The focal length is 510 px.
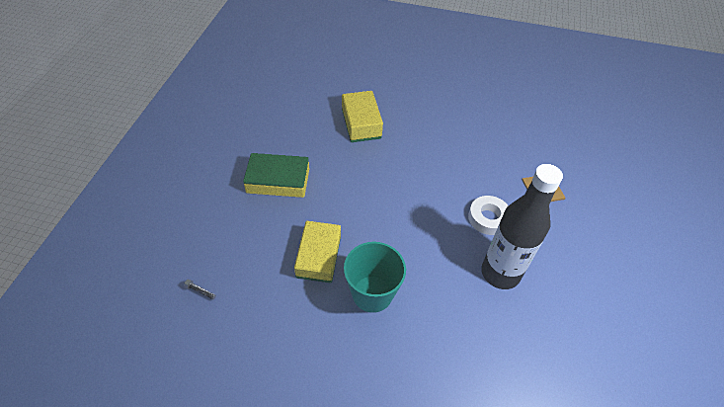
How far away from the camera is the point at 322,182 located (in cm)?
88.2

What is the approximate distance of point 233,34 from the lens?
112.7 cm

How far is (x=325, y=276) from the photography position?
0.752 m

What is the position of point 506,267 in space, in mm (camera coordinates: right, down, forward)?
(200, 88, 724)

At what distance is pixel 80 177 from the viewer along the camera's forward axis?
6.184 feet

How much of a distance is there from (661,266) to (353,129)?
1.757 feet

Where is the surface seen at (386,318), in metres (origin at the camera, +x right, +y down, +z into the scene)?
(0.035, 0.163, 0.738)

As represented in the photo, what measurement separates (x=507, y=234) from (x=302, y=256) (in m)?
0.290

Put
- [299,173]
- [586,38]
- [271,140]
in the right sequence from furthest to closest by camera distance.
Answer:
[586,38] > [271,140] > [299,173]

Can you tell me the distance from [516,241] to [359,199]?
284 millimetres

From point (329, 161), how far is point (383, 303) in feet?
0.997

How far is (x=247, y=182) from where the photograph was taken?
0.837 metres

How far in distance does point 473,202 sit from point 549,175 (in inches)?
9.64

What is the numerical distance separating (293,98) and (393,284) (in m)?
0.453

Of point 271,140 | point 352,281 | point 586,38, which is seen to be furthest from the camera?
point 586,38

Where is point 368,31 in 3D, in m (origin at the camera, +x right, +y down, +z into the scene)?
(0.015, -0.387, 1.146)

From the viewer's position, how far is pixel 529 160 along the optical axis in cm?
92.6

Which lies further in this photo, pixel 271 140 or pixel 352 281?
pixel 271 140

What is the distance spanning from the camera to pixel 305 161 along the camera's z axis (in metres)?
0.867

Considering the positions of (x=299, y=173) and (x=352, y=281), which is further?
(x=299, y=173)

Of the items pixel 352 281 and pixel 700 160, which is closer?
pixel 352 281

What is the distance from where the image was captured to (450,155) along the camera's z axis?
92.8cm

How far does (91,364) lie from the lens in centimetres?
68.5
